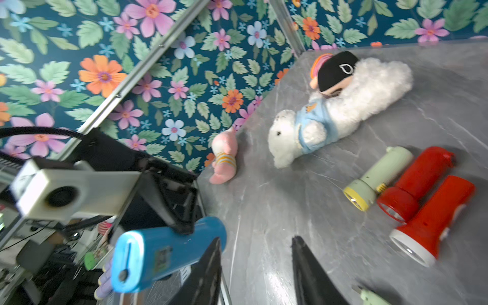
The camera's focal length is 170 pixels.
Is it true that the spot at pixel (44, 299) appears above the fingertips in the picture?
no
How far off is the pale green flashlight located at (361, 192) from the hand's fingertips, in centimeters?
26.6 centimeters
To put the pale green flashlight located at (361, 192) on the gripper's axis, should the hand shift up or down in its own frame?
down
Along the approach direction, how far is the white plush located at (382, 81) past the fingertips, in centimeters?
23.8 centimeters
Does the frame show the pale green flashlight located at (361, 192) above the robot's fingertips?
yes
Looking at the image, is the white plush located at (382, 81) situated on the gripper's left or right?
right
